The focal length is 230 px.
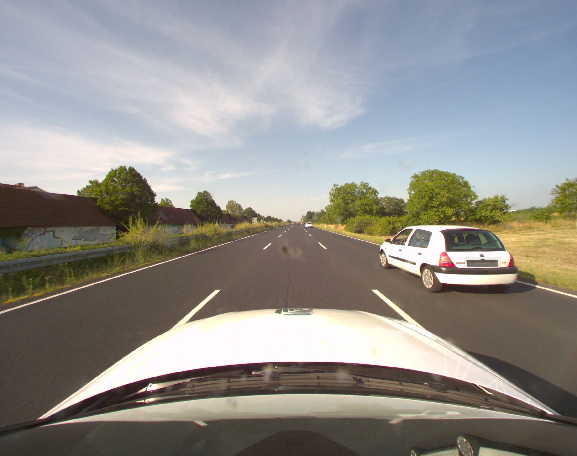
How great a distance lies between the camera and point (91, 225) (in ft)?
98.6

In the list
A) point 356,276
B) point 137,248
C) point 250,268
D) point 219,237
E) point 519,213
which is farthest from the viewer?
point 519,213

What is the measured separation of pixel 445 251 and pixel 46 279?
1008 cm

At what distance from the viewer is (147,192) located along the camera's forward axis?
3734cm

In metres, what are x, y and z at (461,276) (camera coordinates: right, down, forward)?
(2.92, 0.80, 3.89)

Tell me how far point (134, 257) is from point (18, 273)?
3.97 m

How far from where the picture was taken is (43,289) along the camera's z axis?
5659 mm

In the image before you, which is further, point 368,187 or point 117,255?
point 368,187

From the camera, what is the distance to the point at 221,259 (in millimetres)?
9712

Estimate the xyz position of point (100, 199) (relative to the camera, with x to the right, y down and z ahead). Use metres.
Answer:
(-25.99, -3.90, 32.26)

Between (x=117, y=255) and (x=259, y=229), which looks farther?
(x=259, y=229)

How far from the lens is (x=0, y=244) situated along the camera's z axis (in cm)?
2119

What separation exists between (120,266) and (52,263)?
65.5 inches

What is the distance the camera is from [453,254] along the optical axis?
420cm

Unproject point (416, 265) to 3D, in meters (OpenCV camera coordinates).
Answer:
(2.97, 0.85, 5.34)

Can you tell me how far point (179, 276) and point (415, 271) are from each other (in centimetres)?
634

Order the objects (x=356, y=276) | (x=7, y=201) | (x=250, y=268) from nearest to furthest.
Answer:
(x=356, y=276) < (x=250, y=268) < (x=7, y=201)

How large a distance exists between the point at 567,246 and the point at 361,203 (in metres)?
25.8

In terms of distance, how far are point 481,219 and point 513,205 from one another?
6090mm

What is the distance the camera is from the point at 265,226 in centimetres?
5055

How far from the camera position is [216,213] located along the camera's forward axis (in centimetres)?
6535

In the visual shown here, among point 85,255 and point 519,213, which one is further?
point 519,213

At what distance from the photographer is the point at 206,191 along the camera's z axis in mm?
66697
